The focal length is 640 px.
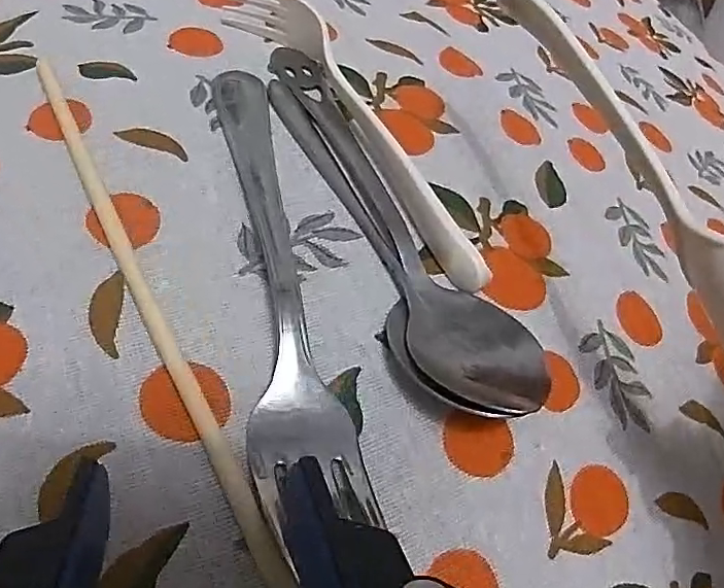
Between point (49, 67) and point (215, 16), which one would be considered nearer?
point (49, 67)

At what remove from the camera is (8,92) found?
0.182 m

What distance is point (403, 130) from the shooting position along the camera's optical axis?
0.225 meters

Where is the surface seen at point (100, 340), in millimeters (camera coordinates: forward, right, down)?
(144, -63, 11)

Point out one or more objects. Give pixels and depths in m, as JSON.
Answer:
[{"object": "white plastic fork", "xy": [367, 122], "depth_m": 0.207}, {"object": "steel fork", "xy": [287, 337], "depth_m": 0.161}, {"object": "steel spoon", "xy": [460, 337], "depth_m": 0.164}, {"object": "pale chopstick", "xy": [137, 285], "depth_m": 0.156}]

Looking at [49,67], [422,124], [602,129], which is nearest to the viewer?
[49,67]

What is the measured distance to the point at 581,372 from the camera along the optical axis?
0.187 m

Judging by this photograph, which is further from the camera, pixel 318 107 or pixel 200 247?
pixel 318 107

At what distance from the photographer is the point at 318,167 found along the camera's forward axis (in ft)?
0.656

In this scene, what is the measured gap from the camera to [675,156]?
11.43 inches

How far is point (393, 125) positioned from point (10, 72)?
0.455ft

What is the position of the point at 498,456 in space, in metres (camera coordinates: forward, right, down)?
(0.162, 0.038, 0.042)

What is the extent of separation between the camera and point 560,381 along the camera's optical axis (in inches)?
7.17

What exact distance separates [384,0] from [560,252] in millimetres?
153

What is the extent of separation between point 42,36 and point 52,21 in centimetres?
1.2

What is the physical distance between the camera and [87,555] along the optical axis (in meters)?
0.088

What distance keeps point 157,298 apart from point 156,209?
0.099 feet

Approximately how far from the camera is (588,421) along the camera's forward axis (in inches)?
7.00
